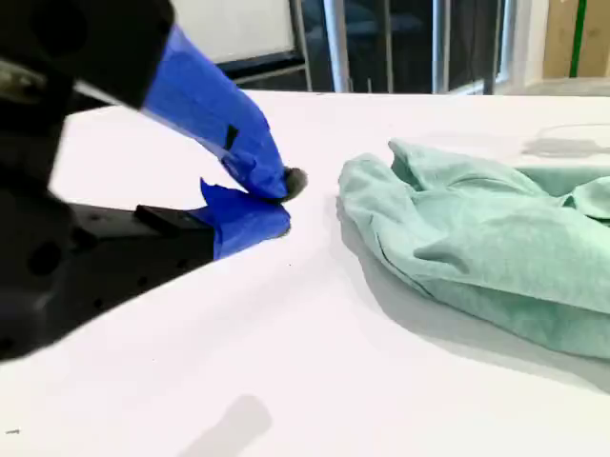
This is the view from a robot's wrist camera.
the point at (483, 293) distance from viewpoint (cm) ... 14
